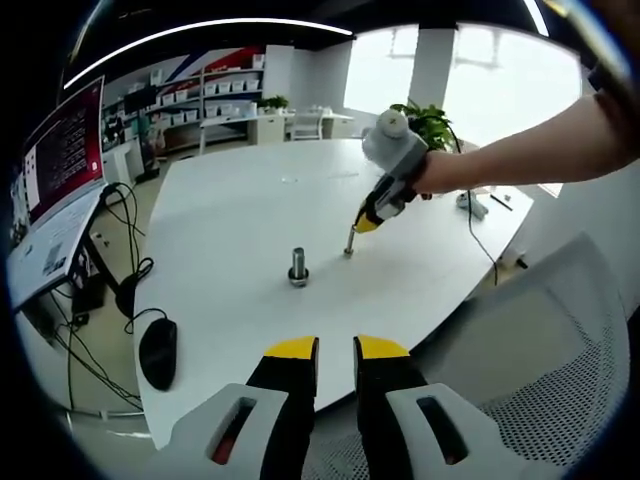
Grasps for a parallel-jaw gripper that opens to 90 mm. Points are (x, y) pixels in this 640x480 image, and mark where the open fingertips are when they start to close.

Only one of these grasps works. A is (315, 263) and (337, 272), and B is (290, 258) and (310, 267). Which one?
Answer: B

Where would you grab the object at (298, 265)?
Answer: [[280, 265], [316, 263]]

